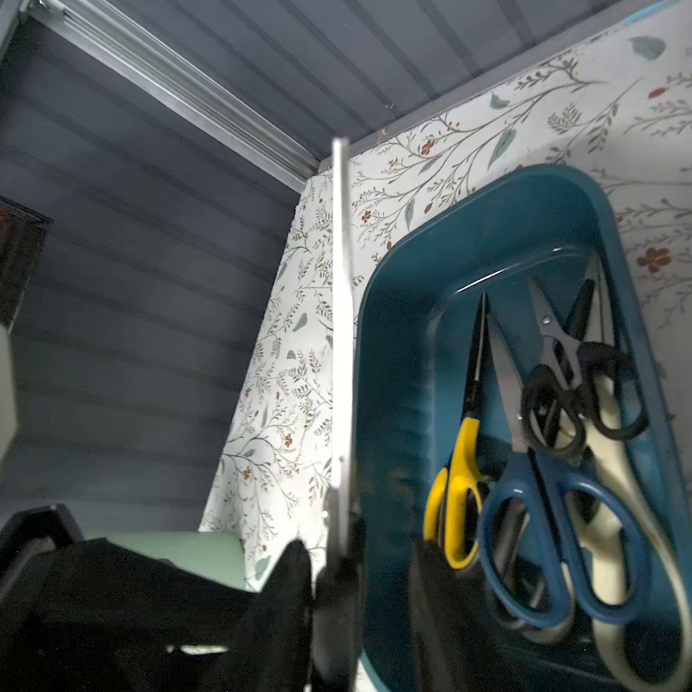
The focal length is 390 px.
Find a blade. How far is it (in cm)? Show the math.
Location: (510, 385)
Opposite edges: (495, 317), (524, 451)
Span in the image = √((524 - 495)² + (451 - 317)²) = 137 px
True span ≈ 8.6 cm
Depth = focal length × true span / span in the image = 390 × 8.6 / 137 = 24.5 cm
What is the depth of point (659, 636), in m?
0.16
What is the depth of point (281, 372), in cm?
47.7
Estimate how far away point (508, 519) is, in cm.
20.6
